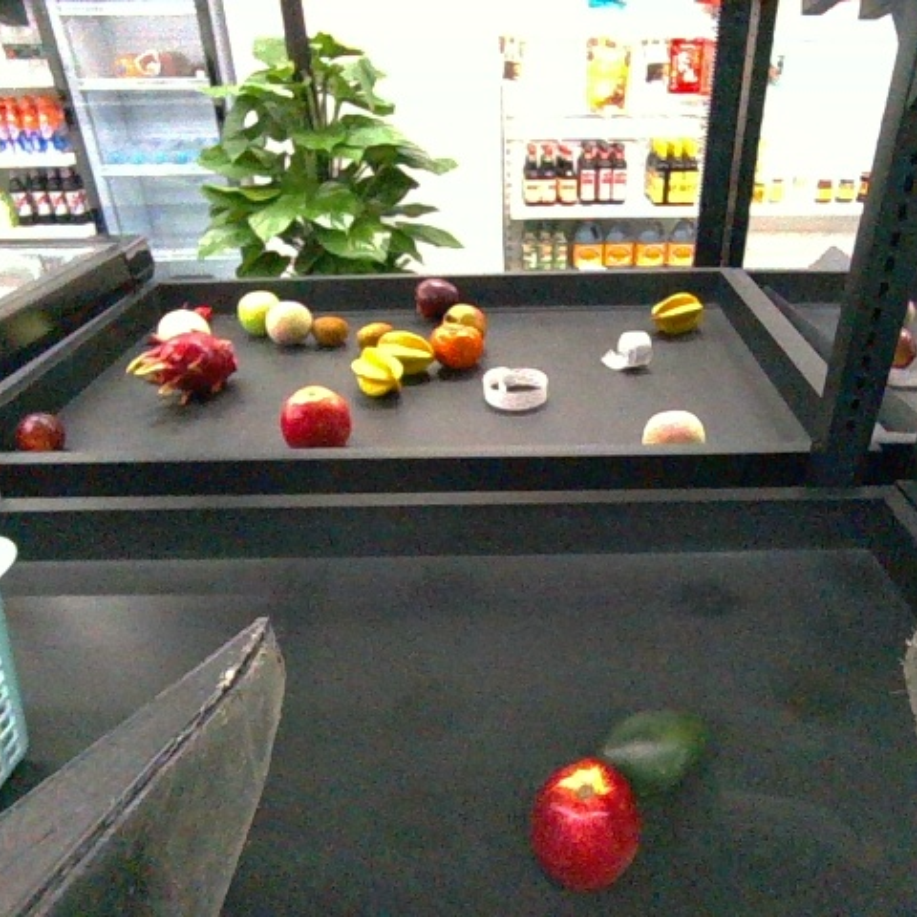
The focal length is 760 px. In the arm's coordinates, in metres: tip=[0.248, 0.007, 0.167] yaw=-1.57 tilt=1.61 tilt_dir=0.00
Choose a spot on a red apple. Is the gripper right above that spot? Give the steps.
Red apple: pixel (585, 824)
Spot straight below the gripper: below the image
Error right in the image ≈ 0.027 m
Error up in the image ≈ 0.253 m
Image right, in the arm's axes = (cos(yaw), sin(yaw)) = (cos(-1.57), sin(-1.57)) = (0.001, -1.000)
Image up, in the arm's axes = (-sin(yaw), cos(yaw)) = (1.000, 0.001)
Move = error right × image right + error up × image up = 0.027 × (0.001, -1.000) + 0.253 × (1.000, 0.001) = (0.253, -0.027) m
Target = tip + move = (0.248, 0.007) + (0.253, -0.027) = (0.501, -0.020) m
Distance to move = √(0.253² + (-0.027)²) = 0.254 m
Lined up (within 0.02 m)? 0.254 ≥ 0.02, so no
